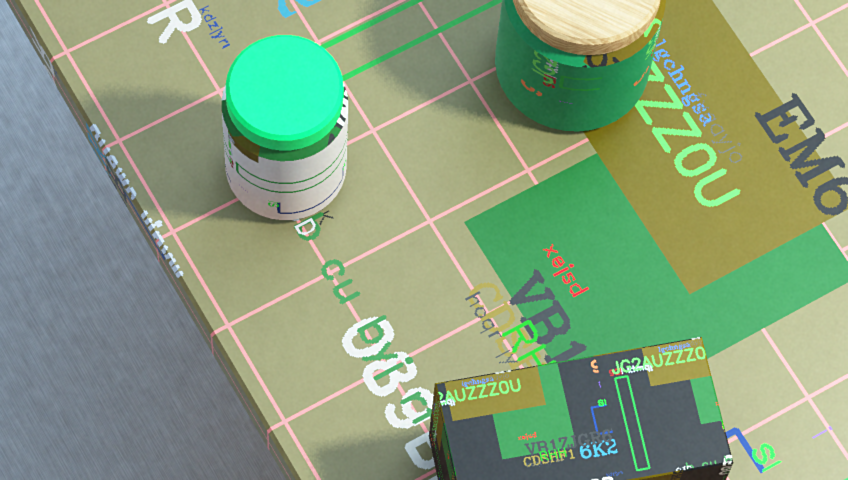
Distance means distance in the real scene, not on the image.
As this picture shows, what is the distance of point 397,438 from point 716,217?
20.1cm

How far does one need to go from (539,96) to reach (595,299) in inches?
4.14

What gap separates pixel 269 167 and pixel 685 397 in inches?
8.98

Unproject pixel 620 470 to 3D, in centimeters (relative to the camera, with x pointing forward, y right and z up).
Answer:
(131.3, 9.0, -10.6)

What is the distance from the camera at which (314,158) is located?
1.373m

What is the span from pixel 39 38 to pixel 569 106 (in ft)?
0.907

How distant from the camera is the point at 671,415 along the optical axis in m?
1.324

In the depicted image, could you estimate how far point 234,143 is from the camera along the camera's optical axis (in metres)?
1.375

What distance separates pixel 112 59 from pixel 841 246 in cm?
38.3

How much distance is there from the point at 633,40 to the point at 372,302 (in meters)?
0.183

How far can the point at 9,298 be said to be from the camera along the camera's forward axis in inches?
82.96

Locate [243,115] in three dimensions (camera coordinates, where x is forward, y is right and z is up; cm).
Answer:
(135.3, -8.5, 5.9)

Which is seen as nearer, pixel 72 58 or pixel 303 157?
pixel 303 157

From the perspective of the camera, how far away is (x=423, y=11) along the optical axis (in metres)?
1.487

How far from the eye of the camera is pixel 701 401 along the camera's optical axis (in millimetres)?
1327

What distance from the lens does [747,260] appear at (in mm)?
1438

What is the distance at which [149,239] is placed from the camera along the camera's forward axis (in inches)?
57.06

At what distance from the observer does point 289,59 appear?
1.366 metres

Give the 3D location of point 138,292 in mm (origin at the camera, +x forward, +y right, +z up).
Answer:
(2113, -211, -39)

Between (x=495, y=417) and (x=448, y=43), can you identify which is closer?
(x=495, y=417)
